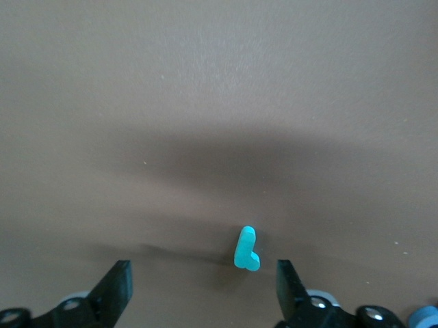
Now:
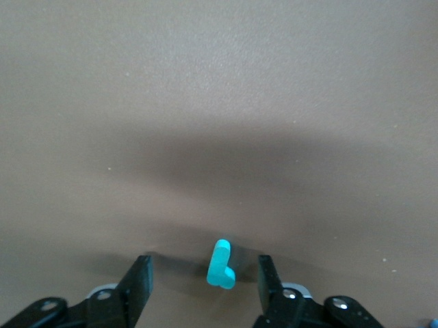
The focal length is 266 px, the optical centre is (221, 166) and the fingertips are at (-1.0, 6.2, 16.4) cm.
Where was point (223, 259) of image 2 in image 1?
[249, 244]
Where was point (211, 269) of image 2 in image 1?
[238, 253]
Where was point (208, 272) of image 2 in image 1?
[235, 256]
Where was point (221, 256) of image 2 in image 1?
[247, 241]
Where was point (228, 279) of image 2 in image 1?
[254, 262]
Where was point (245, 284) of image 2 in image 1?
[269, 267]
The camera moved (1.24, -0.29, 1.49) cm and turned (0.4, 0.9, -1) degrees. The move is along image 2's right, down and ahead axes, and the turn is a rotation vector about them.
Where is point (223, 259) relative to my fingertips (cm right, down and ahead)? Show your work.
Same point in image 1: (249, 244)
Lens distortion: small
Corrected for the turn = (249, 244) rotated by (-0.4, -0.9, 1) degrees = (243, 246)
Parallax in x = 243 − 223 = 20 px
Pixels from centre = 243 − 221 = 22 px
Depth = (focal length × move right − pixels from centre × move ahead) / parallax = (266 × 1.24 − 22 × 1.49) / 20 = (329.84 − 32.78) / 20 = 297.06 / 20 = 14.9 cm
Right of the camera = (x − centre x) × depth / focal length = (223 − 221) × 14.9 / 266 = 0.1 cm
Down from the camera = (y − centre y) × depth / focal length = (259 − 166) × 14.9 / 266 = 5.2 cm
From the fingertips = (right, down, depth) − fingertips = (0.1, 5.2, 14.9) − (-1.0, 6.2, 16.4) = (1.1, -1.0, -1.5) cm
Is that point where the fingertips would close? maybe
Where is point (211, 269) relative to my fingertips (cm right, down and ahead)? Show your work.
Same point in image 1: (238, 253)
Lens distortion: small
Corrected for the turn = (238, 253) rotated by (-0.4, -0.9, 1) degrees = (232, 255)
Parallax in x = 232 − 211 = 21 px
Pixels from centre = 232 − 221 = 11 px
Depth = (focal length × move right − pixels from centre × move ahead) / parallax = (266 × 1.24 − 11 × 1.49) / 21 = (329.84 − 16.39) / 21 = 313.45 / 21 = 14.9 cm
Right of the camera = (x − centre x) × depth / focal length = (211 − 221) × 14.9 / 266 = -0.6 cm
Down from the camera = (y − centre y) × depth / focal length = (269 − 166) × 14.9 / 266 = 5.8 cm
From the fingertips = (right, down, depth) − fingertips = (-0.6, 5.8, 14.9) − (-1.0, 6.2, 16.4) = (0.4, -0.4, -1.5) cm
Is that point where the fingertips would close? yes
